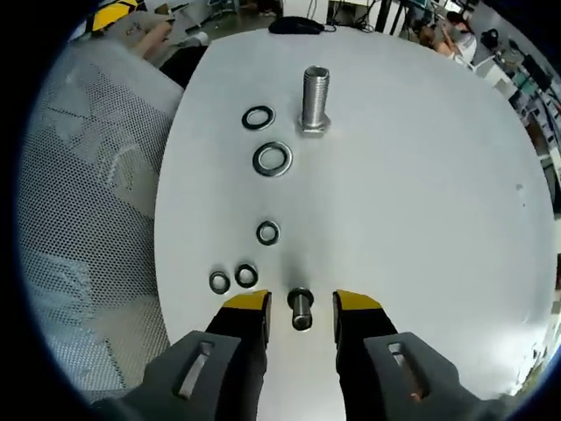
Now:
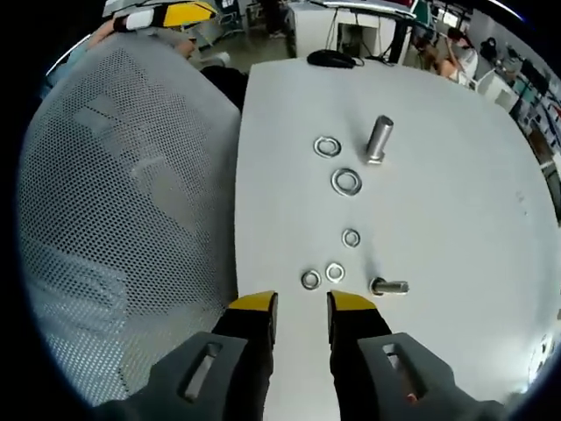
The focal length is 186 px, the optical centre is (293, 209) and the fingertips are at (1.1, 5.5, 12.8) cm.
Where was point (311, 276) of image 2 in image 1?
[219, 276]
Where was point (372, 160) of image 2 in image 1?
[310, 129]
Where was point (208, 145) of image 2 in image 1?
[145, 130]
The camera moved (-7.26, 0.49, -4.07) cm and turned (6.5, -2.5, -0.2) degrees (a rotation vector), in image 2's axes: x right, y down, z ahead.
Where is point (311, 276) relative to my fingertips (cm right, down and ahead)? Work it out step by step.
In image 1: (219, 276)
Lens distortion: too large to triangulate
Depth by eye ≈ 17.4 cm
Right of the camera ≈ 1.8 cm
Down from the camera ≈ 6.5 cm
Offset = (right, down, depth) - fingertips = (1.8, 6.5, 17.4) - (1.1, 5.5, 12.8) = (0.7, 1.0, 4.6) cm
Is that point where the fingertips would close? no
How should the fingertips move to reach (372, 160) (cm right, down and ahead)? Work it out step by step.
In image 1: (310, 129)
Lens distortion: too large to triangulate
Depth by eye ≈ 20.6 cm
Right of the camera ≈ 9.6 cm
Down from the camera ≈ -6.0 cm
Offset = (right, down, depth) - fingertips = (9.6, -6.0, 20.6) - (1.1, 5.5, 12.8) = (8.5, -11.5, 7.8) cm
Is that point where the fingertips would close? no
